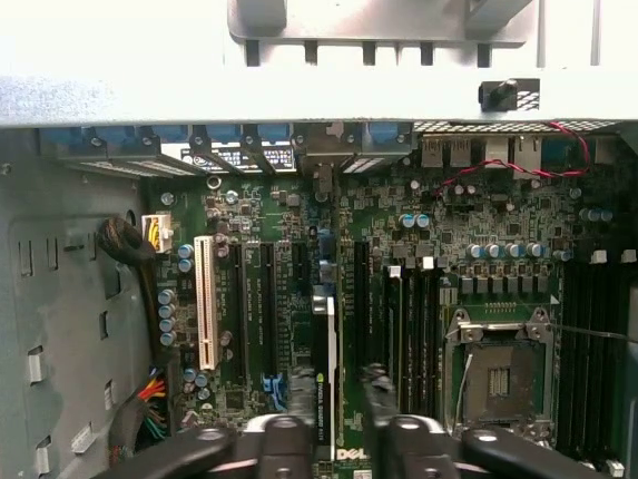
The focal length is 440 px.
the surface at (9, 354) to the surface at (576, 71) dist = 22cm.
real distance the surface at (228, 232) to the surface at (520, 158) = 19cm.
the surface at (576, 71) distance from lens = 14cm.
farthest of the surface at (228, 232) and the surface at (131, 78) = The surface at (228, 232).
depth at the surface at (234, 409) = 30cm.
the surface at (520, 158) camera depth = 26cm.
